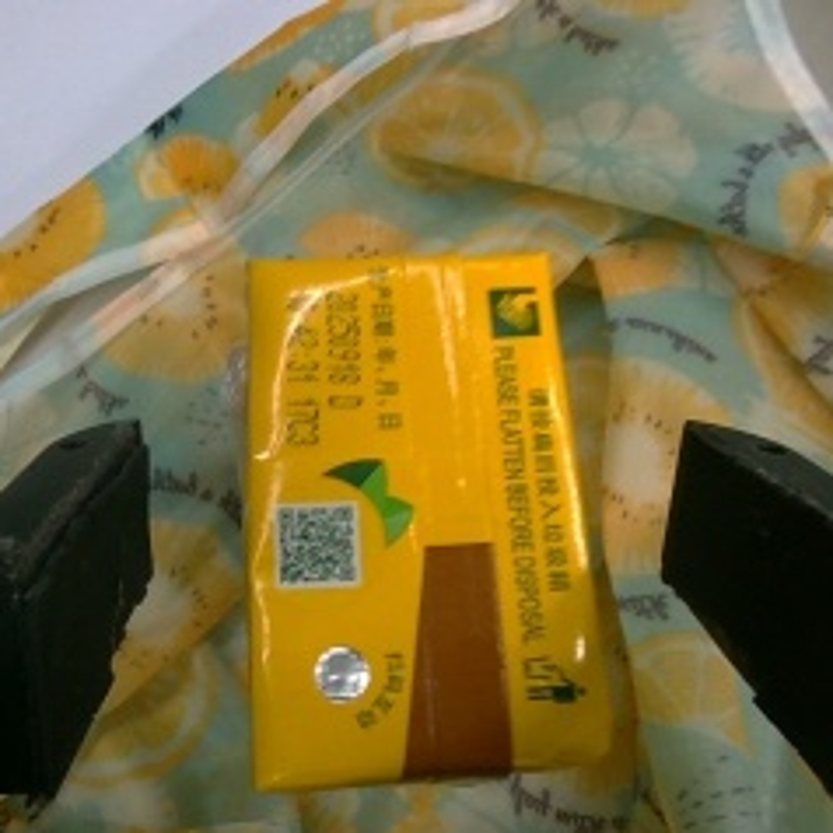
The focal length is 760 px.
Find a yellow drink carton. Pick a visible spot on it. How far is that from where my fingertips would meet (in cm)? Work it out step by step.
Where the fingertips would meet: pixel (407, 470), depth ≈ 11.4 cm
Yellow drink carton: pixel (414, 540), depth ≈ 8.9 cm
Forward = object depth - fingertip depth = 8.9 - 11.4 = -2.5 cm
Right of the fingertips ≈ -0.1 cm
Down from the fingertips ≈ 0.7 cm
Total distance = √(forward² + right² + down²) = √((-2.5)² + (-0.1)² + 0.7²) = 2.6 cm
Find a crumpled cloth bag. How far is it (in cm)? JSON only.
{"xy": [36, 316], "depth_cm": 18.7}
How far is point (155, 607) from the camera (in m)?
0.17
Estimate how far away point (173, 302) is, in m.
0.20
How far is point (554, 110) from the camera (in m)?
0.20
